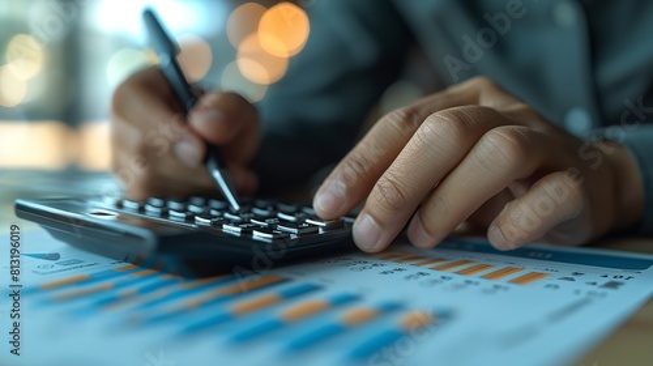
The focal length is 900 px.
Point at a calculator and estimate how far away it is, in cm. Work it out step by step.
Position in the image: (190, 228)
Endpoints: (17, 215), (351, 241)
Apparent span = √((351 - 17)² + (241 - 215)²) = 335 px
Actual span ≈ 11.9 cm
Distance = focal length × actual span / apparent span = 900 × 11.9 / 335 = 32.0 cm
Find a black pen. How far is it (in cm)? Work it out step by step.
Position in the image: (187, 98)
Endpoints: (148, 9), (237, 211)
Apparent span = √((237 - 148)² + (211 - 9)²) = 221 px
Actual span ≈ 11.5 cm
Distance = focal length × actual span / apparent span = 900 × 11.5 / 221 = 46.8 cm
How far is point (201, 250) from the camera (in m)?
0.288
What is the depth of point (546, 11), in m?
0.552
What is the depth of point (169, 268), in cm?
29.4
